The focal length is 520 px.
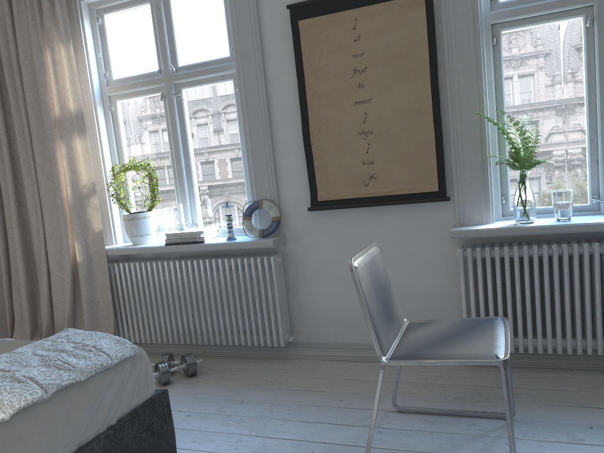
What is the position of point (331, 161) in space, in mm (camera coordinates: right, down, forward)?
(163, -416, 2911)

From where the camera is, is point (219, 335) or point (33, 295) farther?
point (33, 295)

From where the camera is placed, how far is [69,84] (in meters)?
3.20

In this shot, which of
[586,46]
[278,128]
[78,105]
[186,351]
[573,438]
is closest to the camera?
[573,438]

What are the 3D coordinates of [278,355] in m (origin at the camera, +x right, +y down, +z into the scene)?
(-0.15, 0.73, 3.21)

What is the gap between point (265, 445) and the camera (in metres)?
2.20

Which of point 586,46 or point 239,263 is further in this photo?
point 239,263

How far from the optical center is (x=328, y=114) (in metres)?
2.87

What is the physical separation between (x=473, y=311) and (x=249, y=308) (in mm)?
1295

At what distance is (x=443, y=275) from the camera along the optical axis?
2826 millimetres

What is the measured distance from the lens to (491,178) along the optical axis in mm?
2669

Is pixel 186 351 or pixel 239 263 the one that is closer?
pixel 239 263

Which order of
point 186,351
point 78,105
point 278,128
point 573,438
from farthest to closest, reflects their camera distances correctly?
point 186,351
point 78,105
point 278,128
point 573,438

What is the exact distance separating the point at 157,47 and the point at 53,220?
130 cm

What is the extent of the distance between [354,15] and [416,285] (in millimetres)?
1479

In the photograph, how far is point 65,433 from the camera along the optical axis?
157 cm

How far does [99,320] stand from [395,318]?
220 cm

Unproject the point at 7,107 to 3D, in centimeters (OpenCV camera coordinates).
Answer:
(-195, -86, 347)

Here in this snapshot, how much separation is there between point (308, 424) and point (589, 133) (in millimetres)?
1944

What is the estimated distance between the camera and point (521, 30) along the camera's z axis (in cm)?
262

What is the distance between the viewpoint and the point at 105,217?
3541 millimetres

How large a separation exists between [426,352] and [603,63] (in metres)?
1.71

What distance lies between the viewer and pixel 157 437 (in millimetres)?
2014
